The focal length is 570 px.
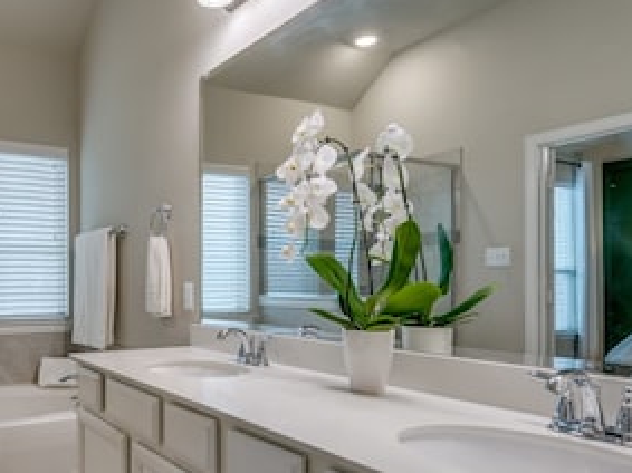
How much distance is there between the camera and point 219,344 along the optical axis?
7.28 ft

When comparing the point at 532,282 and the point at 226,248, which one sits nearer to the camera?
the point at 532,282

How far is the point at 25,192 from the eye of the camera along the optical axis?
3.33m

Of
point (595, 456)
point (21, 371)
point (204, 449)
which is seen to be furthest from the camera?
point (21, 371)

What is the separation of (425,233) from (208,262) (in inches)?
41.2

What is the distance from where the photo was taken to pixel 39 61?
3413 millimetres

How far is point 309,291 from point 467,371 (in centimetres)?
61

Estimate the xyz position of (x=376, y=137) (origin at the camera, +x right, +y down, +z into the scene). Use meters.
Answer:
(0.14, -0.26, 1.66)

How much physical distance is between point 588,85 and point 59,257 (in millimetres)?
3070

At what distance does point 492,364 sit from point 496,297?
0.15 metres

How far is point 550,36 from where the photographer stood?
4.52 feet

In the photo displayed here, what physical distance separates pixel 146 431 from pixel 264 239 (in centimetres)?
85

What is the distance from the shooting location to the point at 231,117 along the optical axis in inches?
87.8

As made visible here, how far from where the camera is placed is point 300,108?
75.9 inches

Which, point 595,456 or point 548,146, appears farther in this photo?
point 548,146

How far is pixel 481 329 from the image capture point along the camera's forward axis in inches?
56.5

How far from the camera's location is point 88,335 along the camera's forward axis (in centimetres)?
302

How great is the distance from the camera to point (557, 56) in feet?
4.46

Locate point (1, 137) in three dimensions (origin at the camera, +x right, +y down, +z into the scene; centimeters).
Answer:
(-195, -63, 323)

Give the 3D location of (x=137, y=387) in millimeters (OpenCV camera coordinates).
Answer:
(-505, 427, 1509)

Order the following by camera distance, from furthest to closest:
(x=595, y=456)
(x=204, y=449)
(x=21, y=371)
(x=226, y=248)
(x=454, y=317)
(x=21, y=371) > (x=226, y=248) > (x=454, y=317) > (x=204, y=449) > (x=595, y=456)

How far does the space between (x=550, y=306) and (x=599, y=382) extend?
0.61ft
